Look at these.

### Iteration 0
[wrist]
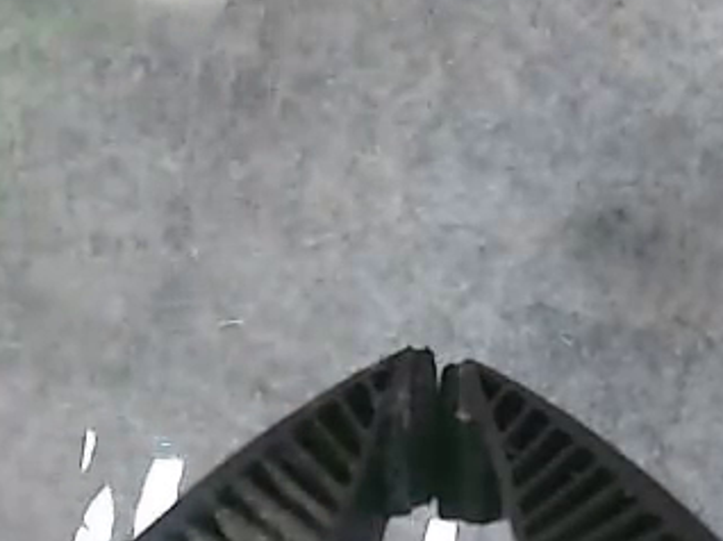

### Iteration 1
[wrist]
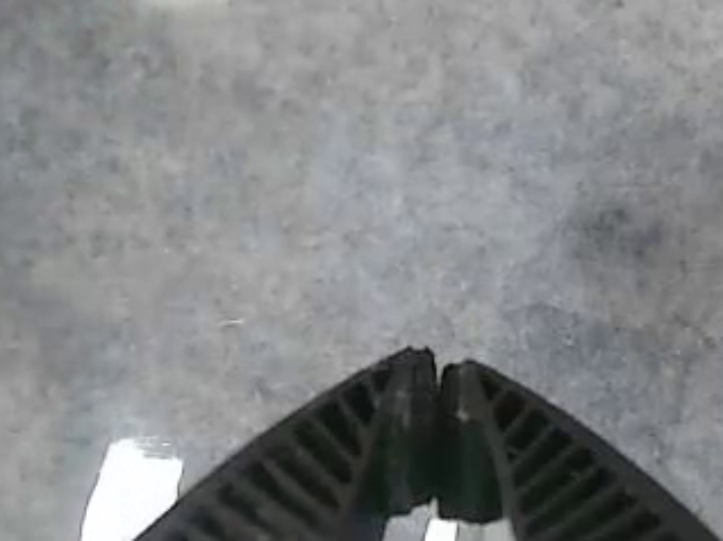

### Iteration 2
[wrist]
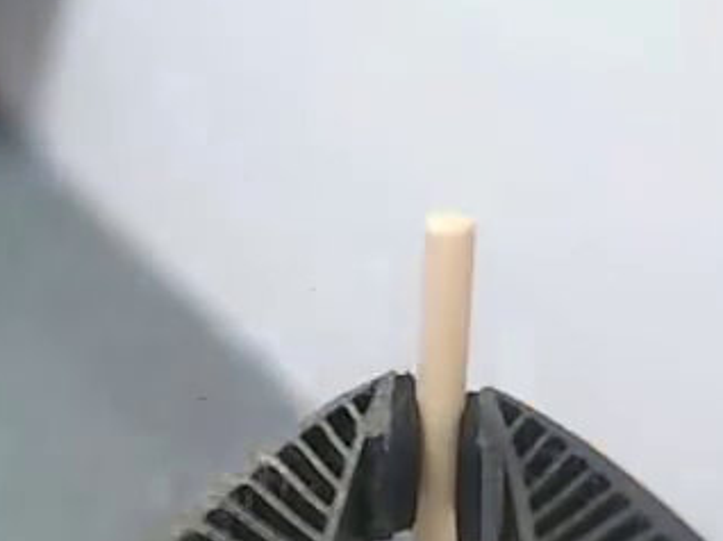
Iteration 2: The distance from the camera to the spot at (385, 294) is 0.513 m.
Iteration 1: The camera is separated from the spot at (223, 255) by 0.170 m.
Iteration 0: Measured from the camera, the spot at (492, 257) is 0.161 m away.
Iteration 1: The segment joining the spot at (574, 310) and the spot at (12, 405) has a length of 0.093 m.
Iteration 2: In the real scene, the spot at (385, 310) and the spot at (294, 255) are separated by 0.057 m, point to point.
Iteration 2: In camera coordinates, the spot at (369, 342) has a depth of 0.532 m.
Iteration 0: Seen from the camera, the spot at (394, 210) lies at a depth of 0.164 m.
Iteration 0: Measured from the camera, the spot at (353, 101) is 0.164 m away.
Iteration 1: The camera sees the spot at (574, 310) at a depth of 0.159 m.
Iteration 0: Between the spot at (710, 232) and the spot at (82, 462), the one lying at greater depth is the spot at (82, 462).
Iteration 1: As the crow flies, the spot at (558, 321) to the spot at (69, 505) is 0.085 m.
